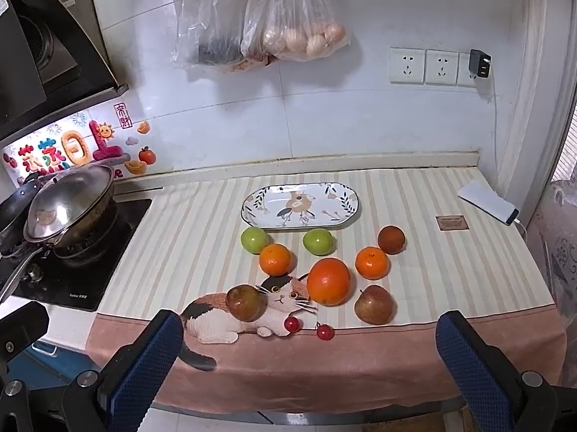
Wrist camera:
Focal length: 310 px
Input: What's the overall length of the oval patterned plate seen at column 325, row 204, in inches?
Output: Looks like 11.2 inches.
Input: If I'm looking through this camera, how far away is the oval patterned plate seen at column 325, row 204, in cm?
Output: About 74.2 centimeters from the camera.
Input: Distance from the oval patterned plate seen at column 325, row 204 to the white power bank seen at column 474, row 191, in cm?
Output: They're about 40.2 centimeters apart.
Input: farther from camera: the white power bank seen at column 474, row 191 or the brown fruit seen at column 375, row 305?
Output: The white power bank, by depth.
